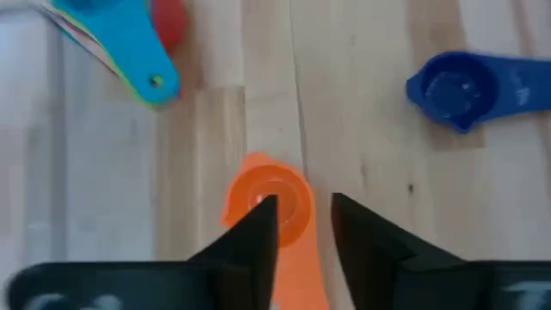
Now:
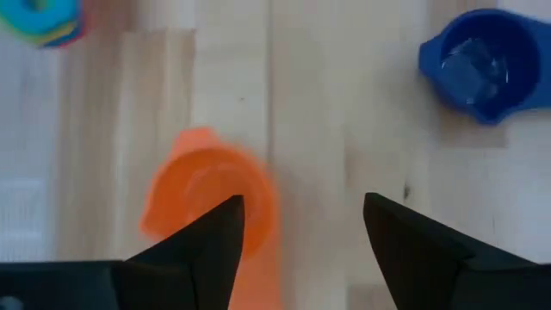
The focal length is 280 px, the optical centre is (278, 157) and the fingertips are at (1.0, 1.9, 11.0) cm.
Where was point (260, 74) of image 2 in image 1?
[293, 111]
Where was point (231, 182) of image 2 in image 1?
[279, 188]
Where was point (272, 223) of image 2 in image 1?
[311, 215]
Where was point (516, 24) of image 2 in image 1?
[476, 61]
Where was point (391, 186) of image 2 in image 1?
[397, 184]
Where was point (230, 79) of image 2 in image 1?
[272, 116]
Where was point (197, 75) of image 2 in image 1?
[249, 116]
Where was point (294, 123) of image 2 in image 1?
[321, 143]
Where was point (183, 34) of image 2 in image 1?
[237, 89]
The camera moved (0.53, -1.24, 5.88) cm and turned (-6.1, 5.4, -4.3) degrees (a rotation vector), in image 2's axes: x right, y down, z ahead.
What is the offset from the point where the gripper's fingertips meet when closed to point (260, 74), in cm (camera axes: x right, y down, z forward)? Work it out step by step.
Match in image 1: (293, 111)
Lens distortion: small, but the point shifts too little to triangulate reliably
Depth ≈ 15.9 cm
Right of the camera = (x - centre x) * depth / focal length = (260 - 278) * 15.9 / 280 = -1.0 cm
Down from the camera = (y - centre y) * depth / focal length = (74 - 157) * 15.9 / 280 = -4.7 cm
From the fingertips = (right, down, depth) - fingertips = (-1.0, -4.7, 15.9) - (1.0, 1.9, 11.0) = (-2.0, -6.6, 4.9) cm
Between the fingers? no
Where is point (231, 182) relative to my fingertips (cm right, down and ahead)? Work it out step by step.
Match in image 1: (279, 188)
Lens distortion: small
Without the rotation = (279, 188) rotated by (6.1, -5.4, 4.3) degrees = (251, 157)
Shift in y = 157 - 182 = -25 px
Pixels from centre = 157 - 157 = 0 px
Depth = (focal length * move down - pixels from centre * move ahead) / shift = (280 * (-1.24) - 0 * 5.88) / (-25) = (-347.2 - 0) / (-25) = -347.2 / (-25) = 13.9 cm
Right of the camera = (x - centre x) * depth / focal length = (231 - 278) * 13.9 / 280 = -2.3 cm
Down from the camera = (y - centre y) * depth / focal length = (182 - 157) * 13.9 / 280 = 1.2 cm
From the fingertips = (right, down, depth) - fingertips = (-2.3, 1.2, 13.9) - (1.0, 1.9, 11.0) = (-3.3, -0.7, 2.9) cm
Between the fingers? no
